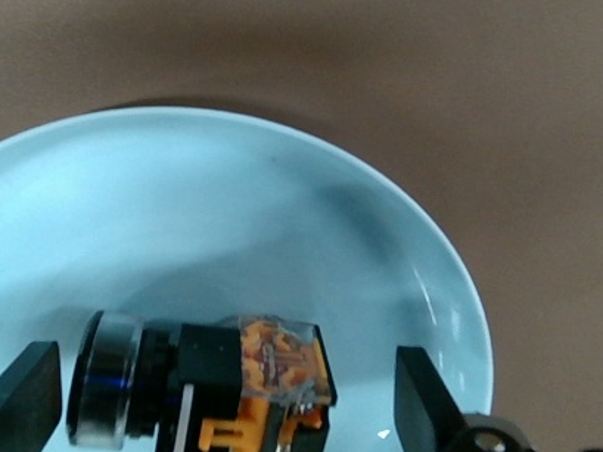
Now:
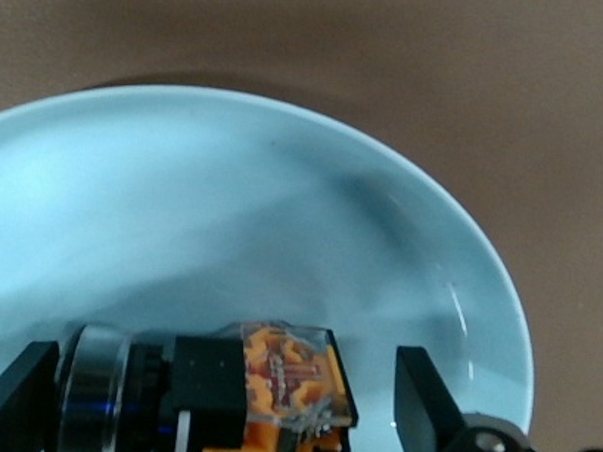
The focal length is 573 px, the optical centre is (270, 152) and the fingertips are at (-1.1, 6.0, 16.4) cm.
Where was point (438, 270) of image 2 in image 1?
[413, 275]
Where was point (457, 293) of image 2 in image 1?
[430, 296]
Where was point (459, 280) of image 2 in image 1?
[431, 285]
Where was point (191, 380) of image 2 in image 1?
[195, 360]
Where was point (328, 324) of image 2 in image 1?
[315, 320]
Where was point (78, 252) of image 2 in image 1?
[101, 247]
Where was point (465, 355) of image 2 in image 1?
[435, 348]
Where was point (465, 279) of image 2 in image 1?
[436, 284]
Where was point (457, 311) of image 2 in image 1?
[430, 312]
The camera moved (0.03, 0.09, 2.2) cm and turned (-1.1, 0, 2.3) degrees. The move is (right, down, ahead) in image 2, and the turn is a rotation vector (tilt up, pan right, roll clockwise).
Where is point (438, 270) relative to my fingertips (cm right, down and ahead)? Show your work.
Match in image 1: (413, 275)
Lens distortion: small
Corrected for the turn = (413, 275) rotated by (1.1, 0, -2.3) degrees = (417, 258)
Shift in x = 417 - 438 = -21 px
Pixels from centre = 417 - 270 = 147 px
Depth = (focal length * move right - pixels from centre * move ahead) / shift = (573 * 0.03 - 147 * 2.2) / (-21) = (17.19 - 323.4) / (-21) = -306.21 / (-21) = 14.6 cm
Right of the camera = (x - centre x) * depth / focal length = (438 - 270) * 14.6 / 573 = 4.3 cm
Down from the camera = (y - centre y) * depth / focal length = (270 - 152) * 14.6 / 573 = 3.0 cm
From the fingertips = (right, down, depth) - fingertips = (4.3, 3.0, 14.6) - (-1.1, 6.0, 16.4) = (5.4, -3.0, -1.8) cm
Would closing now pinch that exact spot? no
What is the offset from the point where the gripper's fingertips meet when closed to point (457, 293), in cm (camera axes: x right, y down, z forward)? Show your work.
Match in image 1: (430, 296)
Lens distortion: small
Corrected for the turn = (430, 296) rotated by (1.1, 0, -2.3) degrees = (435, 278)
Shift in x = 435 - 457 = -22 px
Pixels from centre = 435 - 270 = 165 px
Depth = (focal length * move right - pixels from centre * move ahead) / shift = (573 * 0.03 - 165 * 2.2) / (-22) = (17.19 - 363) / (-22) = -345.81 / (-22) = 15.7 cm
Right of the camera = (x - centre x) * depth / focal length = (457 - 270) * 15.7 / 573 = 5.1 cm
Down from the camera = (y - centre y) * depth / focal length = (293 - 152) * 15.7 / 573 = 3.9 cm
From the fingertips = (right, down, depth) - fingertips = (5.1, 3.9, 15.7) - (-1.1, 6.0, 16.4) = (6.2, -2.1, -0.7) cm
Would closing now pinch that exact spot? no
